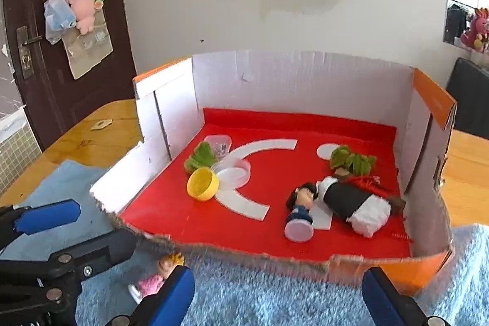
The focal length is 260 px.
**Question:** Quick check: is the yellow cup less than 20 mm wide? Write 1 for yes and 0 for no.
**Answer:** 0

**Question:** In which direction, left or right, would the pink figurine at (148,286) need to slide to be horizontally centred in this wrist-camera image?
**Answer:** Right

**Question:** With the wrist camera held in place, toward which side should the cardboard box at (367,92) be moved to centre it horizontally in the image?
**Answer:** Left

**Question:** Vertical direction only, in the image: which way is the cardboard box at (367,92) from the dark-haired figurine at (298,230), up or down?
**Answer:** Up

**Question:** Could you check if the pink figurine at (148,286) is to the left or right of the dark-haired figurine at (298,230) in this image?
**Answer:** Left

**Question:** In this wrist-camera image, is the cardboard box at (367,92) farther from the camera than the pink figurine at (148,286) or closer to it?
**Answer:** Farther

